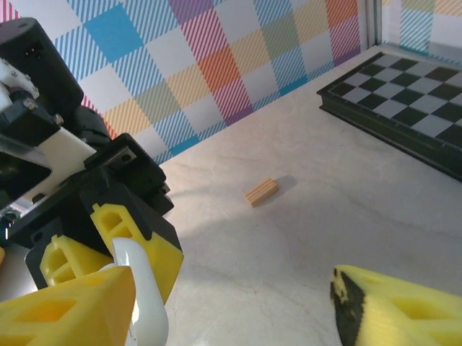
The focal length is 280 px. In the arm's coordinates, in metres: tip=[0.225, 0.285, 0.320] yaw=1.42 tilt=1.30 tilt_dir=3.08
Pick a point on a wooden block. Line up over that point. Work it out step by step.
Wooden block: at (260, 192)
Going straight down, the gripper lands: below the image
Offset right in the image ≈ -0.038 m
Offset up in the image ≈ 0.313 m
Image right, in the arm's axes = (cos(yaw), sin(yaw)) = (cos(1.42), sin(1.42)) = (0.150, 0.989)
Image up, in the arm's axes = (-sin(yaw), cos(yaw)) = (-0.989, 0.150)
Move = offset right * image right + offset up * image up = -0.038 * (0.150, 0.989) + 0.313 * (-0.989, 0.150) = (-0.315, 0.009) m
Goal = tip + move = (0.225, 0.285) + (-0.315, 0.009) = (-0.090, 0.294) m
Distance to move = sqrt((-0.315)^2 + 0.009^2) = 0.315 m
Lined up before moving (within 0.02 m)? 0.315 >= 0.02, so no
